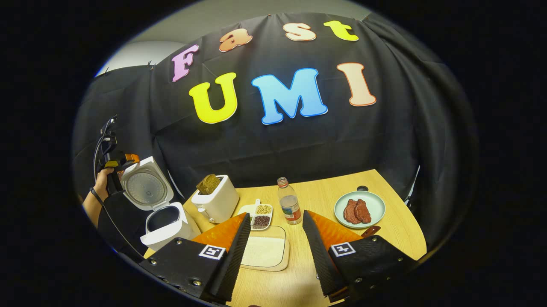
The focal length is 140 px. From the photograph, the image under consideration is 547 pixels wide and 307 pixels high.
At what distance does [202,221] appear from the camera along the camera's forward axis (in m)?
0.507

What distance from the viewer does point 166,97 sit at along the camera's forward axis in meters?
0.644

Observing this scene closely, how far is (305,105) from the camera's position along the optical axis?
0.641 m

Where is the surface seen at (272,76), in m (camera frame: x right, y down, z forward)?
(-0.016, -0.464, 0.600)

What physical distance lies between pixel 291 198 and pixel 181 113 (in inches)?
33.18

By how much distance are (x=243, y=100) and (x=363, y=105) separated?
64.5cm

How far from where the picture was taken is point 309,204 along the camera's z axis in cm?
52.3

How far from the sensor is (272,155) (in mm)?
760

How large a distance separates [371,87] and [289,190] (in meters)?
0.750

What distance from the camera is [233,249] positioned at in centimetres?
7.2

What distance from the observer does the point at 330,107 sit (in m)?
0.623

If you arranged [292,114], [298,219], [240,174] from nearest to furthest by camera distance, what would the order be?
[298,219]
[292,114]
[240,174]

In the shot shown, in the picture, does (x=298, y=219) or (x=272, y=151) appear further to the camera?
(x=272, y=151)

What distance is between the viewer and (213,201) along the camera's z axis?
451mm

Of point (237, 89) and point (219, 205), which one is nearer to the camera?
point (219, 205)

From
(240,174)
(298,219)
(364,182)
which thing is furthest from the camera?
(240,174)

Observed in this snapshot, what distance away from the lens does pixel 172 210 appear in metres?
0.401

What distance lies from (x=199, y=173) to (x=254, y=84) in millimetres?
740

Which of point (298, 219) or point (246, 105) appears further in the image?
point (246, 105)

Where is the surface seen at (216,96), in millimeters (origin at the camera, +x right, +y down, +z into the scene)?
(-328, -381, 655)

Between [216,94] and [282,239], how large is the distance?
831mm

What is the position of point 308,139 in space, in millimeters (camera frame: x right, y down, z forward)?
(176, -100, 702)

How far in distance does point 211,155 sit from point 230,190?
0.338m
